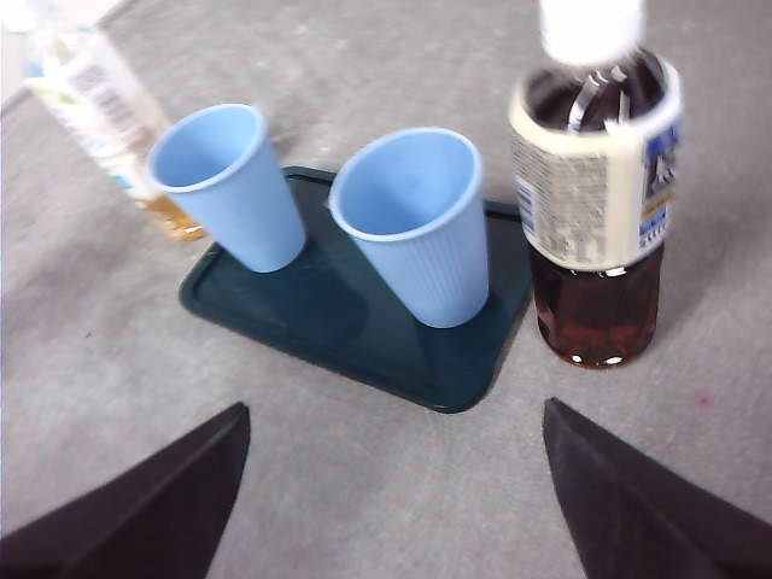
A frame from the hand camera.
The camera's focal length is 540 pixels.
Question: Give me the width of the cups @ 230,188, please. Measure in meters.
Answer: 0.069 m.

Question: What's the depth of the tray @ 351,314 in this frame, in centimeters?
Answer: 37.8 cm.

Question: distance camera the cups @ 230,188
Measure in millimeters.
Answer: 343 mm.

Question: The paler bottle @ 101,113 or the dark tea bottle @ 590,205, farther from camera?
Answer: The paler bottle.

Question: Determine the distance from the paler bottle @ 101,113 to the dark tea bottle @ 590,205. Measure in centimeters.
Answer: 32.7 cm.

